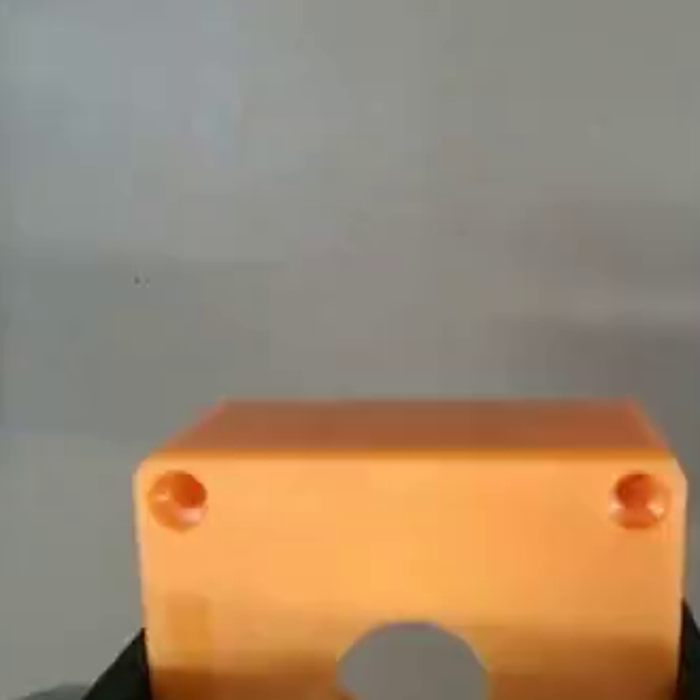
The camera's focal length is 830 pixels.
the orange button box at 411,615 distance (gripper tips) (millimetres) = 41
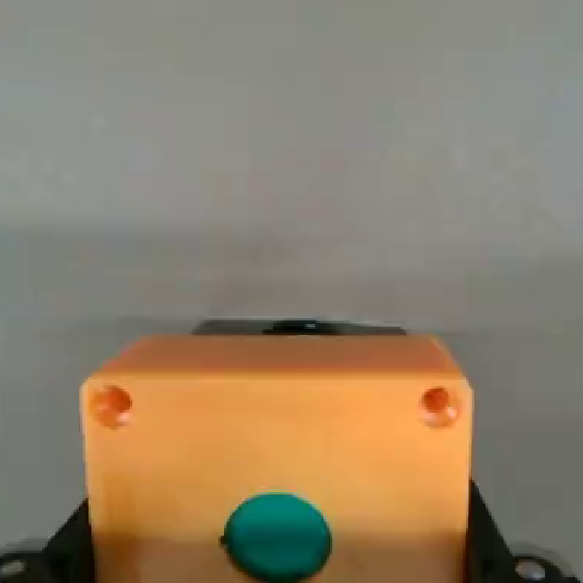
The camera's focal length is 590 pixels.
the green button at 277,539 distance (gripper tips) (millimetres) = 38
